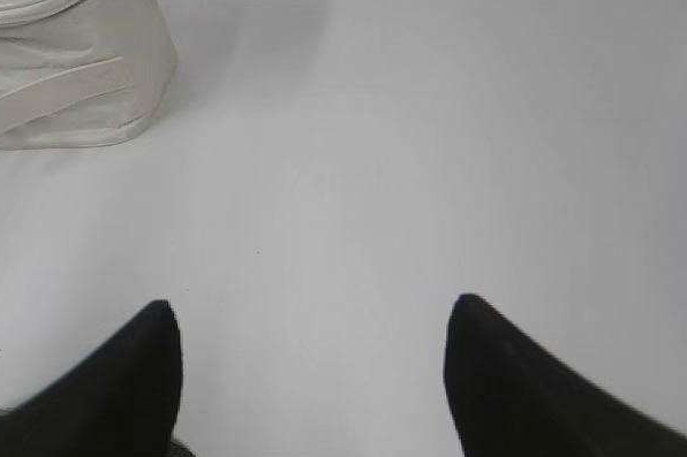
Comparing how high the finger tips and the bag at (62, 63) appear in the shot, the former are lower.
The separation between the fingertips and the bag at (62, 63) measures 0.33 meters.
